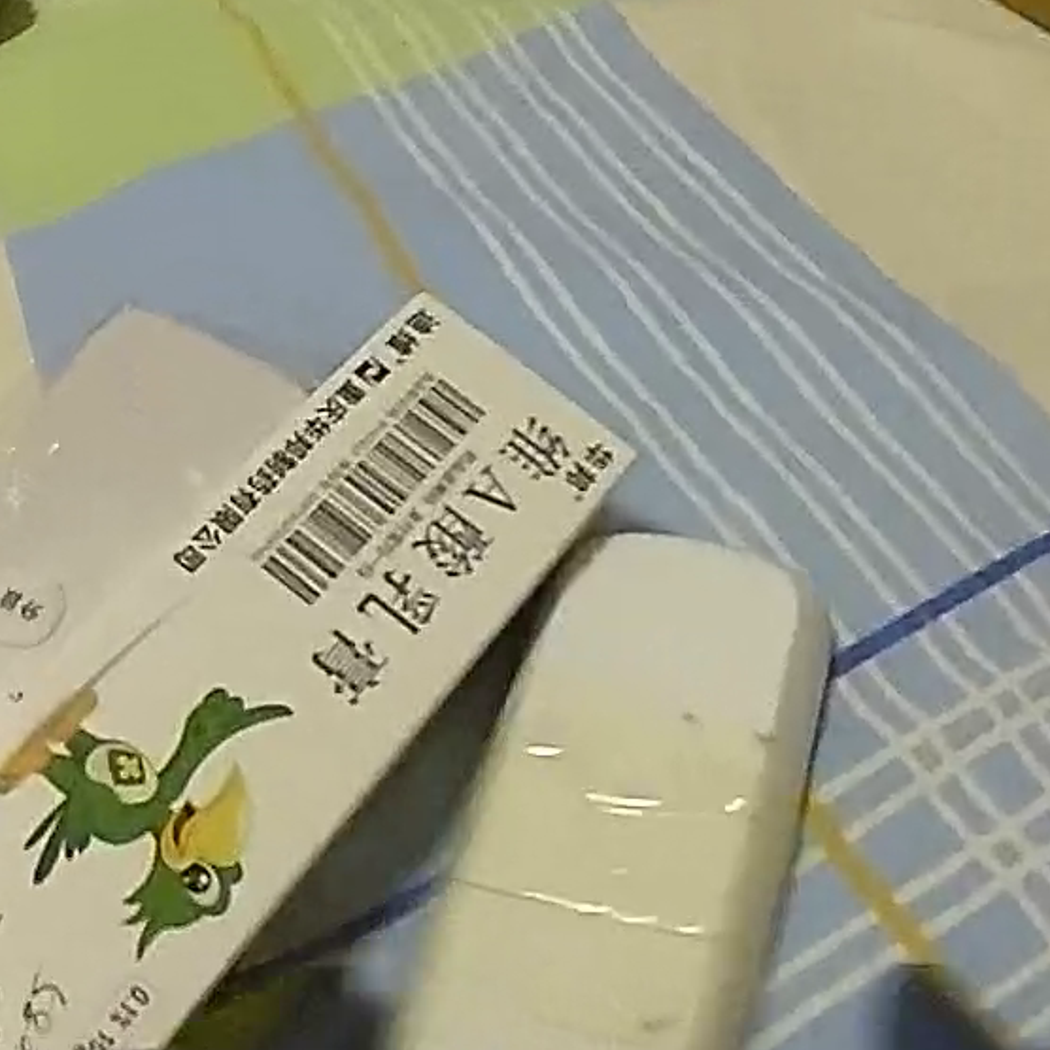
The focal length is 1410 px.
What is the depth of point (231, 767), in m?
0.155
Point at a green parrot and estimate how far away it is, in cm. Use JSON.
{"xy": [263, 718], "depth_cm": 15.8}
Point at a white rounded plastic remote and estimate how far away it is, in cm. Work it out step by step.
Location: (612, 888)
Edge pixels: (430, 904), (747, 1039)
Span in the image = √((747 - 430)² + (1039 - 904)²) = 345 px
Physical span ≈ 3.9 cm
Depth = focal length · physical span / span in the image = 1410 · 3.9 / 345 = 15.9 cm
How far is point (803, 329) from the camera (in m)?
0.235
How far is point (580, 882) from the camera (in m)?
0.162
